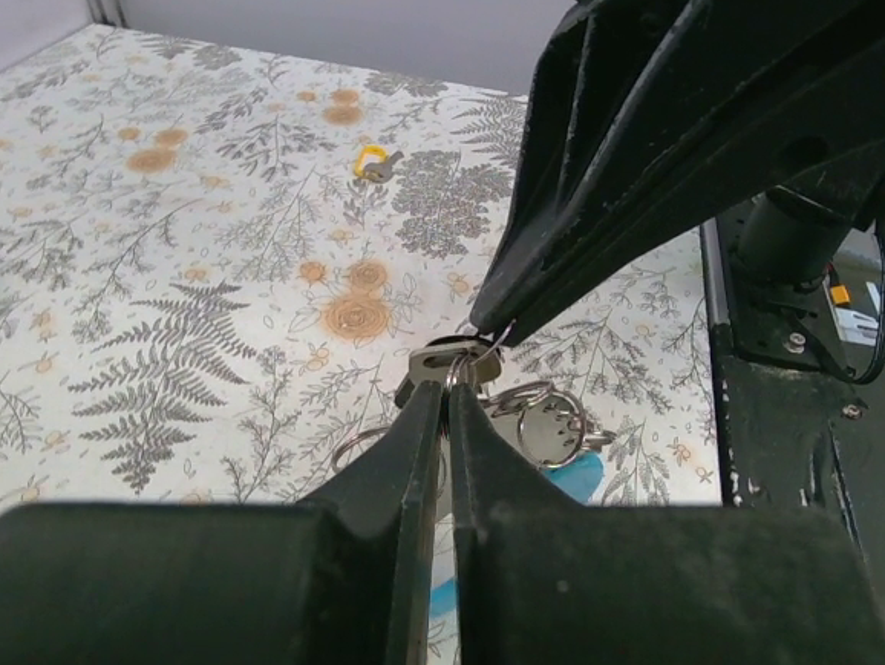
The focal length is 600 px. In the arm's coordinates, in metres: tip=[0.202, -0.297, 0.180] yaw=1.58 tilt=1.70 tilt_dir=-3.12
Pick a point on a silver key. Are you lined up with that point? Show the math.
Silver key: at (377, 172)
Where the gripper would land if lowered straight down: (424, 634)
Gap right in the picture ~ -0.056 m
Gap up in the picture ~ 0.368 m
Picture right, in the arm's axes = (cos(yaw), sin(yaw)) = (cos(1.58), sin(1.58)) = (-0.009, 1.000)
Picture up, in the arm's axes = (-sin(yaw), cos(yaw)) = (-1.000, -0.009)
Move = gap right * picture right + gap up * picture up = -0.056 * (-0.009, 1.000) + 0.368 * (-1.000, -0.009) = (-0.367, -0.059) m
Target = tip + move = (0.202, -0.297) + (-0.367, -0.059) = (-0.165, -0.356) m
Length of the move = sqrt((-0.367)**2 + (-0.059)**2) = 0.372 m
Lined up (within 0.02 m)? 0.372 >= 0.02, so no
